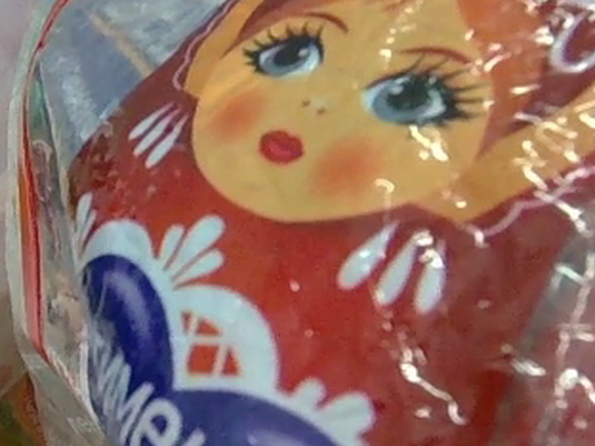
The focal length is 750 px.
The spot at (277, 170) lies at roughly 6 centimetres from the camera.
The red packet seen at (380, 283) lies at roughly 6 centimetres from the camera.
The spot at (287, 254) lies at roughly 6 centimetres from the camera.
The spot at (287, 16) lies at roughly 8 centimetres from the camera.
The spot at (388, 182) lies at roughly 6 centimetres from the camera.
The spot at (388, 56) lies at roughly 7 centimetres from the camera.
